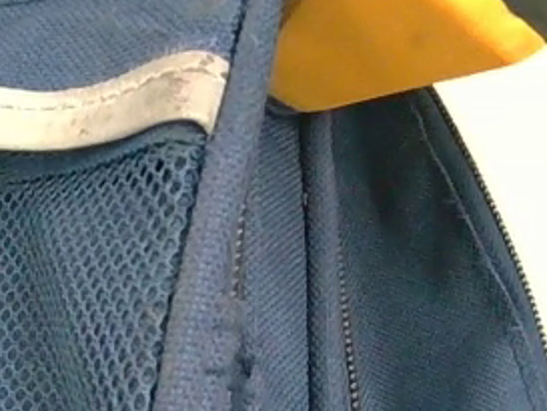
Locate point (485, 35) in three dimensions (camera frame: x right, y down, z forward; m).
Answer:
(0.029, -0.023, 0.118)

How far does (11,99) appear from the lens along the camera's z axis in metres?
0.109

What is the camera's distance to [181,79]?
10.0cm

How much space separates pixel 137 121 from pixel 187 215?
0.016m

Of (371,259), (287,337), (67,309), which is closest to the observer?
(67,309)

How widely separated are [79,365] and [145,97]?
0.035 metres

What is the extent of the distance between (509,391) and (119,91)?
0.100 meters

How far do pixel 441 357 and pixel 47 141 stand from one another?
94 millimetres

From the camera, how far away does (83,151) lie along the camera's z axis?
0.347 ft

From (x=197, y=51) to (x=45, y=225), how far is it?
3.1 centimetres

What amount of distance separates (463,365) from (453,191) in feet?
0.123

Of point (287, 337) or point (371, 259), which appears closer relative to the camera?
point (287, 337)

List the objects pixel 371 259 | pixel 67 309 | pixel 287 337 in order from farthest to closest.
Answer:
1. pixel 371 259
2. pixel 287 337
3. pixel 67 309

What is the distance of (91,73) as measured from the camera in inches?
4.22

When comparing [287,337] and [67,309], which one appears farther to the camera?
[287,337]

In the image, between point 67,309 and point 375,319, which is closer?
point 67,309

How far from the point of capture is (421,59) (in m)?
0.126

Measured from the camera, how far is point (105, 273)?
0.094m

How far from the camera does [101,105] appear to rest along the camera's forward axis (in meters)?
0.104

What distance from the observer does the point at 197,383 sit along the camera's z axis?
0.084 metres

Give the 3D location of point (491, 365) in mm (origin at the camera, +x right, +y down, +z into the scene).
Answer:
(42, 32, 160)

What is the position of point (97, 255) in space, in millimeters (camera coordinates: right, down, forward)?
(-22, 6, 97)

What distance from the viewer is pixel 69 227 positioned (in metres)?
0.101
